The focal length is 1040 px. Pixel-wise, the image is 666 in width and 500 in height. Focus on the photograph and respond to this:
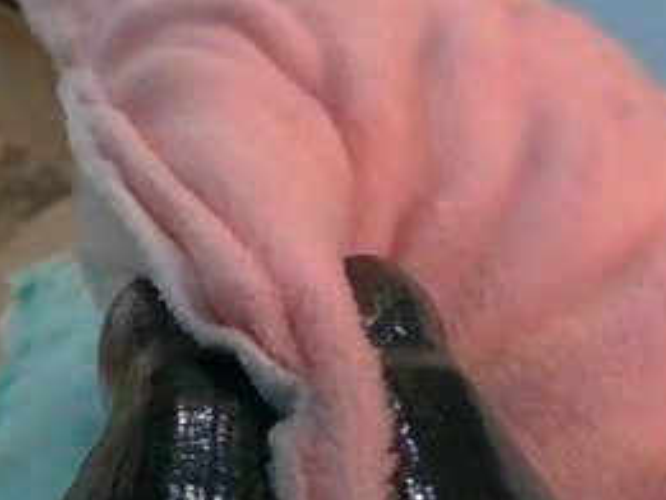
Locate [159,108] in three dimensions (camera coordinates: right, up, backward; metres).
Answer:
(-0.017, 0.014, -0.100)

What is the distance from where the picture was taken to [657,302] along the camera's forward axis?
0.12 meters

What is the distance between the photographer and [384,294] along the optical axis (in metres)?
0.08

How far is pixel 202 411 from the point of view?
0.07 m

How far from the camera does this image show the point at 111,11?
132 millimetres

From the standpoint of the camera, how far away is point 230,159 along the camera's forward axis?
90 millimetres

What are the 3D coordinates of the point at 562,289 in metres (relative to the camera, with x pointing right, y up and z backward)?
(0.025, -0.004, -0.119)

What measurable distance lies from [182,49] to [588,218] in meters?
0.05

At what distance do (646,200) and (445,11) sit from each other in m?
0.04

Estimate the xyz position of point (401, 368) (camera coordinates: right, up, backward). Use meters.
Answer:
(0.005, -0.008, -0.072)

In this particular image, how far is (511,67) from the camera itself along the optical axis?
0.14 m

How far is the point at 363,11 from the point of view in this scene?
132mm

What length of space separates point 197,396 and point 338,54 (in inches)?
2.51

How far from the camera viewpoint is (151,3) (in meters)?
0.12

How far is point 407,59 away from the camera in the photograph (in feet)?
0.42

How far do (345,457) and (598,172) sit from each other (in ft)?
0.26

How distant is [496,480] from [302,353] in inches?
0.60

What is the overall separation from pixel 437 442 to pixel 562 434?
4.1 centimetres
